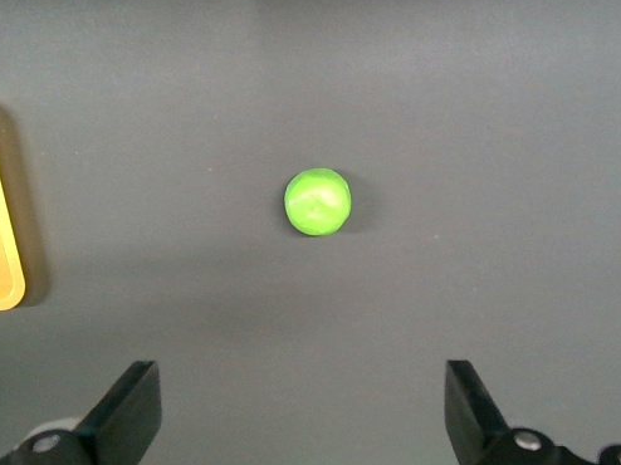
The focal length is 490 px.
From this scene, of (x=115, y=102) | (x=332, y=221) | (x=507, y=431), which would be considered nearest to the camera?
(x=507, y=431)

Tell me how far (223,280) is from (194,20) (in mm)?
320

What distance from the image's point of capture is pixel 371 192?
598 mm

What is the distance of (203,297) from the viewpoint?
645 mm

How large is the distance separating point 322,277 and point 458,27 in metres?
0.344

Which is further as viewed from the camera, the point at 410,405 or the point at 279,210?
the point at 410,405

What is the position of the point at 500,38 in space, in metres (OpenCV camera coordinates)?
(0.221, -0.225, 0.544)

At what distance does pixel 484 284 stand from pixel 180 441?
47.3 centimetres

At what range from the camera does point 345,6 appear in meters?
0.544

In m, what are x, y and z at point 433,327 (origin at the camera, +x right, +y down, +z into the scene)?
(0.161, 0.124, 0.641)

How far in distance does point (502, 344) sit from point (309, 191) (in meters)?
0.338

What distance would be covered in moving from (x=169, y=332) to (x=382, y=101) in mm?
408

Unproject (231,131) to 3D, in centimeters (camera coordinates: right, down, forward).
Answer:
(-9.5, -12.3, 58.7)

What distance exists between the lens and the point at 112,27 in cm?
56.1

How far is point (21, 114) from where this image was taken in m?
0.593

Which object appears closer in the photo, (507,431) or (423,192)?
(507,431)

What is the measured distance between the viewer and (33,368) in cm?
68.4

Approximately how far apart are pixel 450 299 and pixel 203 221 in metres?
0.332

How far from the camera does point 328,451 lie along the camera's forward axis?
69.6cm

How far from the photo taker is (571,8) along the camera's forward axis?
0.532 meters

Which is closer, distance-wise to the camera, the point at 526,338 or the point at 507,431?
the point at 507,431

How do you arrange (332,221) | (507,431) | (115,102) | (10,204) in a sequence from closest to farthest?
1. (507,431)
2. (332,221)
3. (115,102)
4. (10,204)

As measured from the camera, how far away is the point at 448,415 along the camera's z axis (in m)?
0.150
